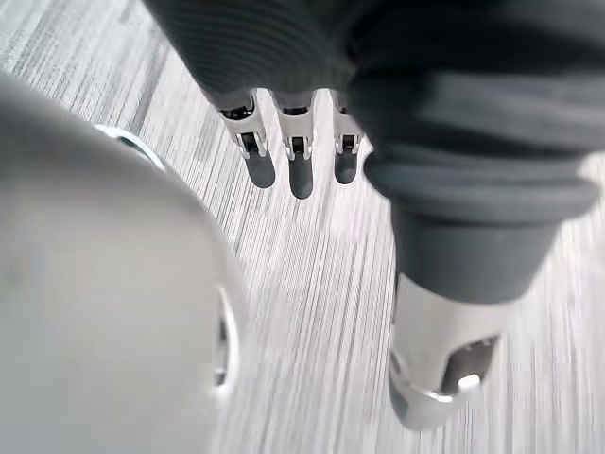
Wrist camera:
Find the distance between point <335, 301> and the camera.
1) 109.0 centimeters
2) 442.2 centimeters
3) 54.1 centimeters
4) 219.5 centimeters
-> 3
When you look at this picture and think about how far things are from the camera, which would you say is nearer, point <509, 120> or point <342, 346>?
1) point <509, 120>
2) point <342, 346>
-> 1
Please report the distance between the lens and point <241, 379>.
1) 43.8 centimeters
2) 22.5 centimeters
-> 1
Which is farther from the spot the photo was taken from, point <388, 285> or point <80, 105>?
1) point <80, 105>
2) point <388, 285>
-> 2
